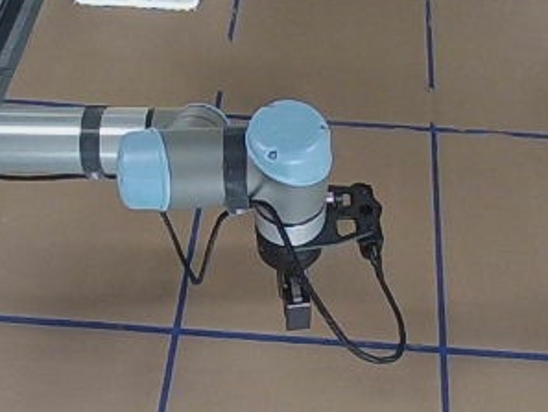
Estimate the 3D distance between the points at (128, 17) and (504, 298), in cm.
90.5
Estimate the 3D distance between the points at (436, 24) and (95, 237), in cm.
77.9
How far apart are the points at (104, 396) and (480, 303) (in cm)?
57.3
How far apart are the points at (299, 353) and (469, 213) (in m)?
0.369
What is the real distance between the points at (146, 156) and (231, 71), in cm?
72.5
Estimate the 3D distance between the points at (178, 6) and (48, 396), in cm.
78.2
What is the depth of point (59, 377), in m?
0.982
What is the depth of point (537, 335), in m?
1.022
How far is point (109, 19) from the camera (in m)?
1.399
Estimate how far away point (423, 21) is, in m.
1.395
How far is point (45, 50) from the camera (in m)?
1.346
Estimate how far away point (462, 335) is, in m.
1.020
